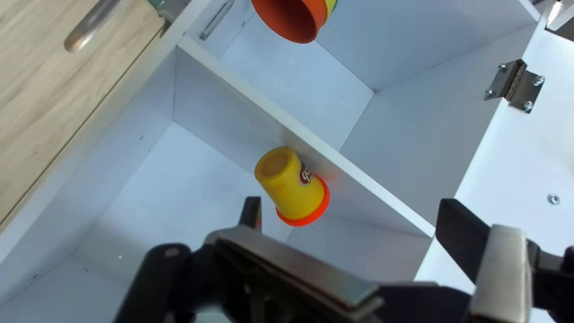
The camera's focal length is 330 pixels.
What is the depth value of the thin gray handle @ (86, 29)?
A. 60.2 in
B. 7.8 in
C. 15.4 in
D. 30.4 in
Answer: C.
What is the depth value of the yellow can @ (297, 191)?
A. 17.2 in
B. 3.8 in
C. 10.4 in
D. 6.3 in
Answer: C.
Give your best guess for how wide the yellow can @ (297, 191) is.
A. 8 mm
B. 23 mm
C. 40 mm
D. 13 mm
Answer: C.
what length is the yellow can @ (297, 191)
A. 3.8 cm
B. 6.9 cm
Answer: B.
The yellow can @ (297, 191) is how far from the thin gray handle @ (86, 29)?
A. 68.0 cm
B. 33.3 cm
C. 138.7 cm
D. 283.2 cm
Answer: B.
